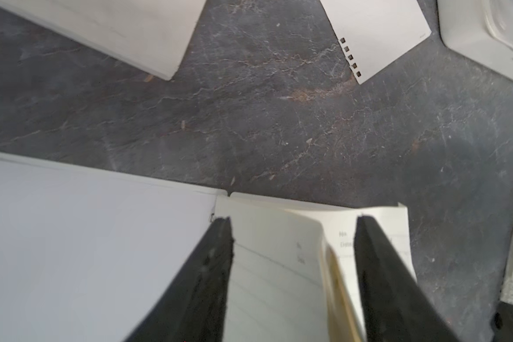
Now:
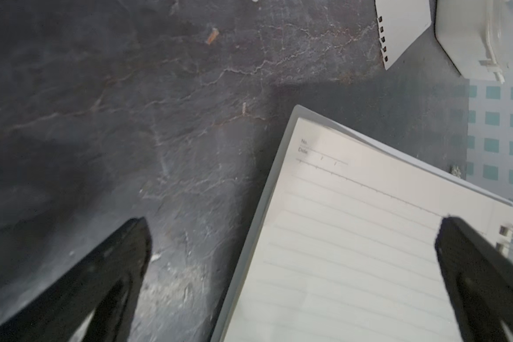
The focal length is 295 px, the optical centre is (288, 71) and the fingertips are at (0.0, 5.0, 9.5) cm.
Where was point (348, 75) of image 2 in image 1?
[305, 93]
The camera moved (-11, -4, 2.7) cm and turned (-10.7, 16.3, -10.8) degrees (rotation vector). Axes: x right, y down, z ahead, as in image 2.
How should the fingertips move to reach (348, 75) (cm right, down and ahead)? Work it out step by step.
Match in image 1: (305, 93)
Lens distortion: small
With the camera's turn undone = (305, 93) rotated by (10.7, -16.3, 10.8) degrees = (221, 32)
Parallax in x = 221 − 348 = -127 px
Pixels from centre = 221 − 288 = -67 px
Depth = (focal length × move right − pixels from centre × move ahead) / parallax = (295 × (-11) − (-67) × 2.7) / (-127) = (-3245 − (-180.9)) / (-127) = -3064.1 / (-127) = 24.1 cm
Right of the camera = (x − centre x) × depth / focal length = (348 − 288) × 24.1 / 295 = 4.9 cm
Down from the camera = (y − centre y) × depth / focal length = (75 − 71) × 24.1 / 295 = 0.3 cm
Offset = (right, down, depth) − fingertips = (4.9, 0.3, 24.1) − (0.0, 5.0, 9.5) = (4.9, -4.7, 14.6) cm
Between the fingers? no
